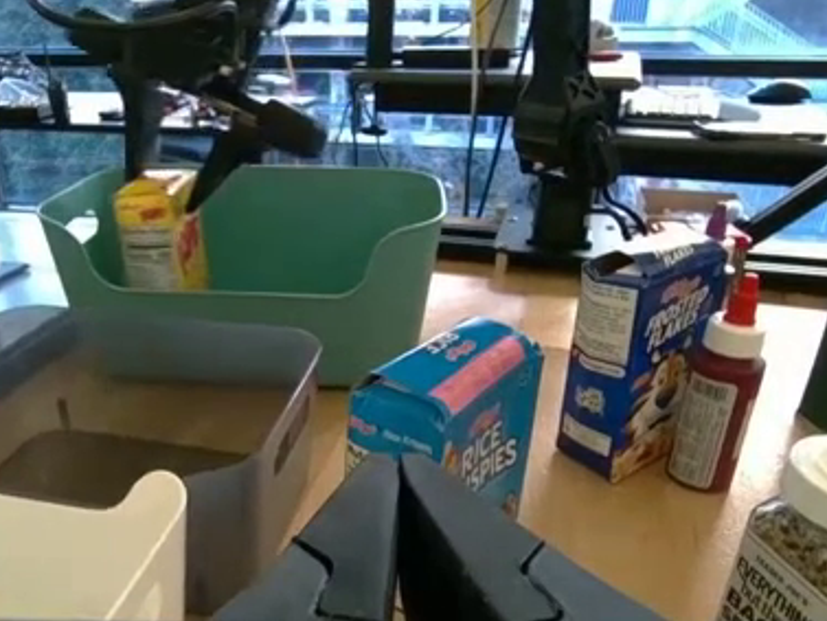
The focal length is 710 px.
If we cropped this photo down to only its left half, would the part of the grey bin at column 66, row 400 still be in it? Yes
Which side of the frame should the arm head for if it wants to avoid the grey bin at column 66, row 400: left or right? Right
